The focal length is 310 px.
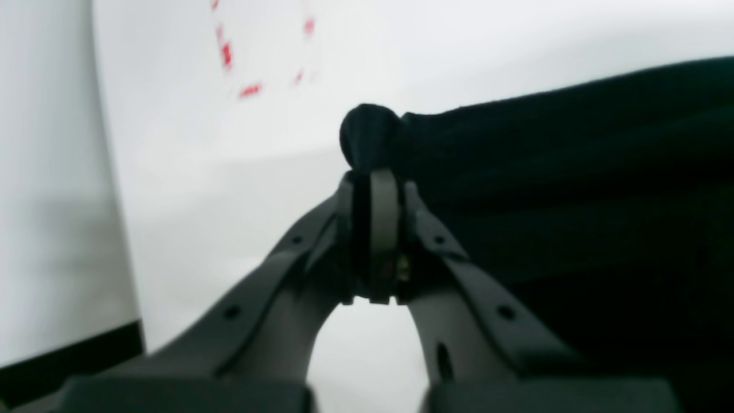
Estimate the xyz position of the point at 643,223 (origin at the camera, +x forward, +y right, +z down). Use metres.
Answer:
(0.151, 0.132, 0.007)

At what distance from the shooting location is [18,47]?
0.315 m

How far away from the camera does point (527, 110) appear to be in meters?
0.173

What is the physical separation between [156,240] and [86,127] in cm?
19.6

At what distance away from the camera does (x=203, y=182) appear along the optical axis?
26.9cm

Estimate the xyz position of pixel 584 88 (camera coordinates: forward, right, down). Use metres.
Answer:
(0.164, 0.112, -0.064)

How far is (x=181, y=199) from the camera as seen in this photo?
27.8 centimetres

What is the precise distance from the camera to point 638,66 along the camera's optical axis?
0.155 meters

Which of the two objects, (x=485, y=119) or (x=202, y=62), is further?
(x=202, y=62)

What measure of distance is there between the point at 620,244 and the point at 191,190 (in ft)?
1.015

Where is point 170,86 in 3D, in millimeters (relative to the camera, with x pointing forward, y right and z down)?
(280, -184, -111)

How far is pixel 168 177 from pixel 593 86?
12.91 inches

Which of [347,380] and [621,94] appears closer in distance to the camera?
[621,94]

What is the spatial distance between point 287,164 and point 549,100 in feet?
0.582

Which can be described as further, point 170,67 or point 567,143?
point 170,67

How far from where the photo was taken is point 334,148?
222 mm

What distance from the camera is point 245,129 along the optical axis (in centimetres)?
25.1

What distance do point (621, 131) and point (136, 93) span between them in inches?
15.32

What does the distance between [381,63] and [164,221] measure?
238mm

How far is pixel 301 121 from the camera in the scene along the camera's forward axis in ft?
0.760

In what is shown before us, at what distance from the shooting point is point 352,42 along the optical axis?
0.214 m
